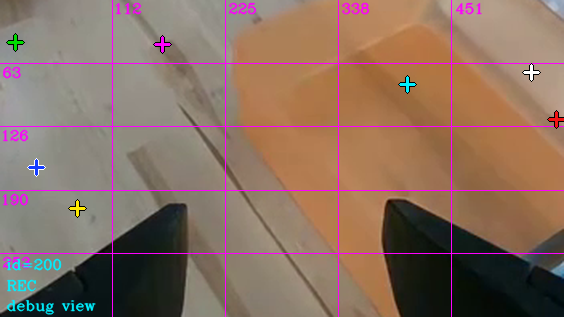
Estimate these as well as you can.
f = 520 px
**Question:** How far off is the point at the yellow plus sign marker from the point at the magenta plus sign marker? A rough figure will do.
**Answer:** approx. 13cm

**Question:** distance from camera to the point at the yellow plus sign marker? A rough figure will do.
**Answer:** approx. 28cm

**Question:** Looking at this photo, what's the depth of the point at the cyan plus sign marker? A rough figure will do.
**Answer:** approx. 36cm

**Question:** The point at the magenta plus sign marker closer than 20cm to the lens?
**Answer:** nope

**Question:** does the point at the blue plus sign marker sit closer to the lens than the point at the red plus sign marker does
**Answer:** yep

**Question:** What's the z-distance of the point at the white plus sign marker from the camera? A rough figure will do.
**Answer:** approx. 35cm

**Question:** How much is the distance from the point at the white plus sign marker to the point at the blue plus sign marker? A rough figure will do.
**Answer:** approx. 31cm

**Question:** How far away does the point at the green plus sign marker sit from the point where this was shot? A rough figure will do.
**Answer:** approx. 33cm

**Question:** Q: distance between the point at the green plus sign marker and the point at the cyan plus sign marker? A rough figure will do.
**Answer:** approx. 26cm

